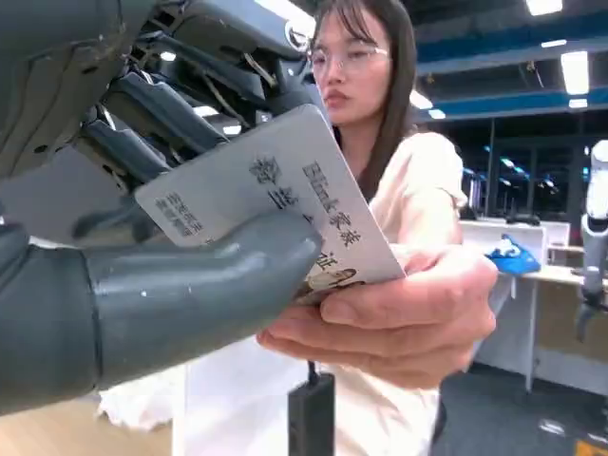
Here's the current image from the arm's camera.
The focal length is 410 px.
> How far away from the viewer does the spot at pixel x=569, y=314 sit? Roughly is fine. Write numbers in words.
Two hundred twenty-three centimetres.
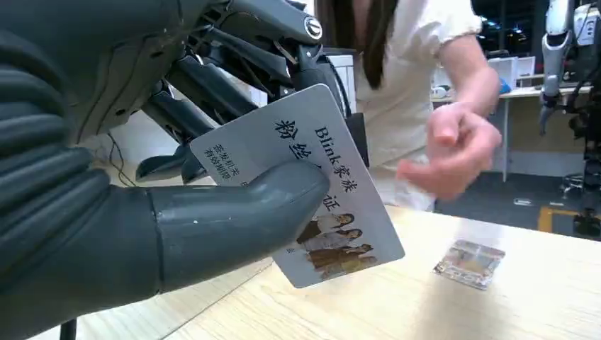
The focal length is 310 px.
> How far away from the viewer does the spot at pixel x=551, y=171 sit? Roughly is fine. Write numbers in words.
Two hundred twenty-two centimetres.
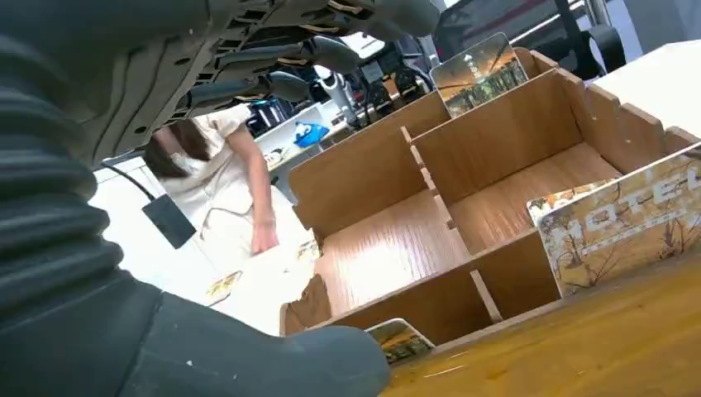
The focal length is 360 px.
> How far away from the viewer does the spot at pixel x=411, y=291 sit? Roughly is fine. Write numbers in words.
Sixteen centimetres.
